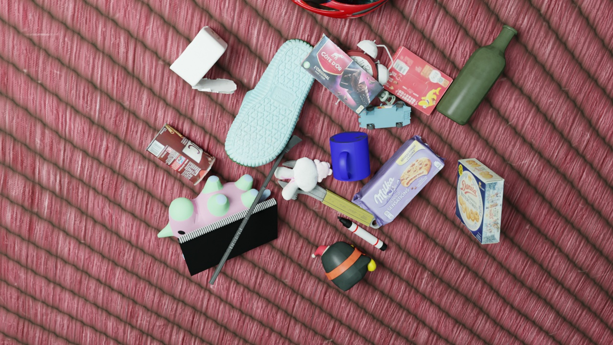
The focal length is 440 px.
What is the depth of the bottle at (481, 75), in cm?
89.6
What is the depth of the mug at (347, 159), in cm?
91.0
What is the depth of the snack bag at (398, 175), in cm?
96.7
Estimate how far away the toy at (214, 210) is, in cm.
92.6
